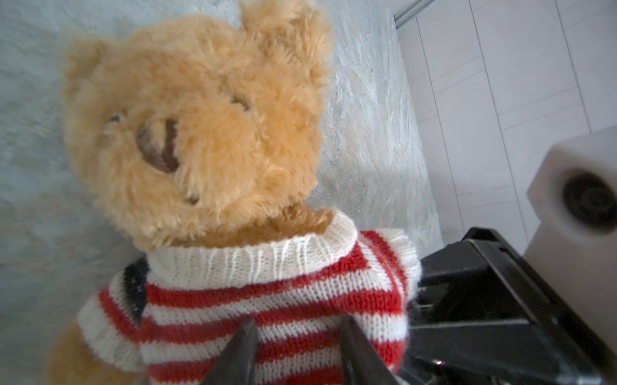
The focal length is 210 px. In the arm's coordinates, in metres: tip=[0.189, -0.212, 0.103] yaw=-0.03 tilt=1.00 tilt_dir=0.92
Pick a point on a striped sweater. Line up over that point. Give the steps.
Striped sweater: pixel (159, 324)
Spot straight below the gripper: (295, 329)
Gap right in the image ≈ -0.045 m
Gap up in the image ≈ 0.004 m
Image right, in the arm's axes = (cos(yaw), sin(yaw)) = (cos(-0.03), sin(-0.03)) = (1.000, -0.030)
Image up, in the arm's axes = (-sin(yaw), cos(yaw)) = (0.030, 1.000)
Move = gap right × image right + gap up × image up = -0.045 × (1.000, -0.030) + 0.004 × (0.030, 1.000) = (-0.045, 0.005) m
Goal = tip + move = (0.189, -0.212) + (-0.045, 0.005) = (0.144, -0.207) m
Distance to move = √((-0.045)² + 0.005²) = 0.045 m
Lined up before the move (within 0.02 m)? 0.045 ≥ 0.02, so no
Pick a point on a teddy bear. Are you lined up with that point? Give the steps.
Teddy bear: pixel (196, 102)
Spot straight below the gripper: (295, 329)
Gap right in the image ≈ -0.053 m
Gap up in the image ≈ 0.083 m
Image right, in the arm's axes = (cos(yaw), sin(yaw)) = (cos(-0.03), sin(-0.03)) = (1.000, -0.030)
Image up, in the arm's axes = (-sin(yaw), cos(yaw)) = (0.030, 1.000)
Move = gap right × image right + gap up × image up = -0.053 × (1.000, -0.030) + 0.083 × (0.030, 1.000) = (-0.051, 0.085) m
Goal = tip + move = (0.189, -0.212) + (-0.051, 0.085) = (0.138, -0.127) m
Distance to move = √((-0.051)² + 0.085²) = 0.099 m
Lined up (within 0.02 m)? 0.099 ≥ 0.02, so no
